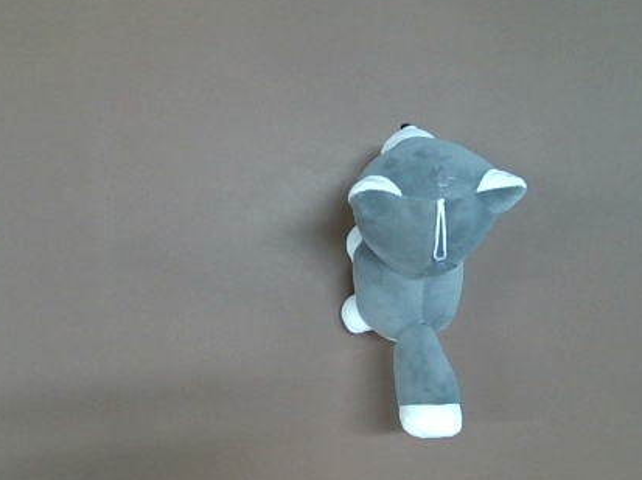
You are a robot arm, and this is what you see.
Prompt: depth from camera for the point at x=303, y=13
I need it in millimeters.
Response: Roughly 634 millimeters.

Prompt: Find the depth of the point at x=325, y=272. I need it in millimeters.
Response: That's 624 millimeters.

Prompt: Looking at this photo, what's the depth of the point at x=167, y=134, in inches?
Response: Approximately 24 inches.

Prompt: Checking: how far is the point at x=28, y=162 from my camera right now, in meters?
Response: The depth is 0.59 meters.

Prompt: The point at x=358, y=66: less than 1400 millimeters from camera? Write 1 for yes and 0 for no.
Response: 1

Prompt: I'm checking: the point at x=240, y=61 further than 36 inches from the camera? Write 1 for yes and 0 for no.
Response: 0

